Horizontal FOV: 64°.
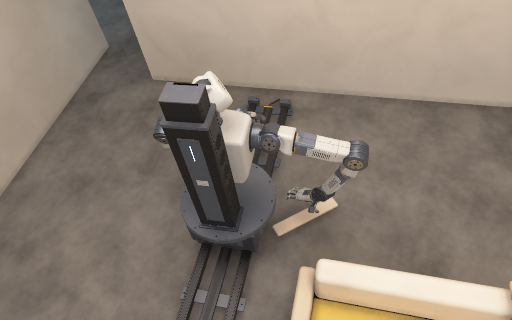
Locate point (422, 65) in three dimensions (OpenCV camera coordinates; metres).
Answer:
(0.956, -0.543, 2.335)

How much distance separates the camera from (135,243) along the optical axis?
2102 mm

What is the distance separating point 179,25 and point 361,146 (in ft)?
4.928

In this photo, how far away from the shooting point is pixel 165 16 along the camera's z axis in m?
2.477

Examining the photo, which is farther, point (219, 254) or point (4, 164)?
point (4, 164)

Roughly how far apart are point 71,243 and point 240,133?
3.996 feet

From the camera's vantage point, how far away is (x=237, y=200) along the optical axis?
69.93 inches

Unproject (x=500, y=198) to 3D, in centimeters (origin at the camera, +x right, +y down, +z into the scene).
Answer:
(123.3, 19.4, 204.9)

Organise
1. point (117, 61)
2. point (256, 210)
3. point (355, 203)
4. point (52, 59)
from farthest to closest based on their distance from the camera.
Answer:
point (117, 61) > point (52, 59) > point (355, 203) > point (256, 210)

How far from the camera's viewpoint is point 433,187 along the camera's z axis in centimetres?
213.0

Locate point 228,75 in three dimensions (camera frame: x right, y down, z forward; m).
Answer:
(-0.185, -0.569, 2.736)

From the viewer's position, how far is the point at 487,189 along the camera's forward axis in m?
2.089

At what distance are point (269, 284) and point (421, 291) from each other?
2.171 feet

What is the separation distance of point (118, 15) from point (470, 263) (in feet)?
10.669

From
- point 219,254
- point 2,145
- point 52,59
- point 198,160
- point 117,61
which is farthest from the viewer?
point 117,61

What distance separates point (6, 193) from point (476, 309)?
98.13 inches

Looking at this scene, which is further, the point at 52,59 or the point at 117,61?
the point at 117,61

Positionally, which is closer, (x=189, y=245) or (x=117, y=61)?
(x=189, y=245)

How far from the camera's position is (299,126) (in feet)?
8.199

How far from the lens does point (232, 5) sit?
7.587ft

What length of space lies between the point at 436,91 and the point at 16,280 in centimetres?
254.0

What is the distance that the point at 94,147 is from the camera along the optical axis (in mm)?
2566

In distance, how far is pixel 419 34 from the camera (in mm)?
2190
